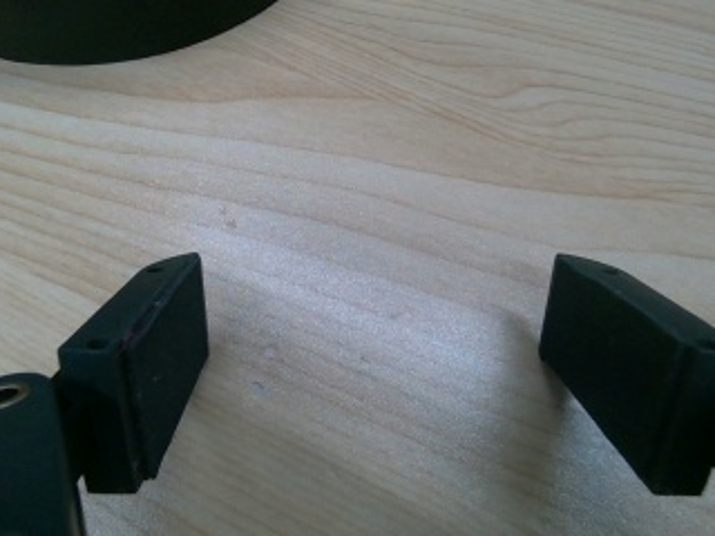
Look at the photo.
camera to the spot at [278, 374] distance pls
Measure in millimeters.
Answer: 99 mm.
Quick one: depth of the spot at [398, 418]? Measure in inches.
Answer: 3.8 in.
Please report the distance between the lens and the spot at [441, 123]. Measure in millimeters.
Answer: 133 mm.
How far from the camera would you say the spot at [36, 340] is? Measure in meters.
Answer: 0.100 m.
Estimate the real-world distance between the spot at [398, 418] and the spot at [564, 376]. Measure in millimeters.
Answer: 32 mm.
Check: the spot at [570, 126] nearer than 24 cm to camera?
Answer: Yes.
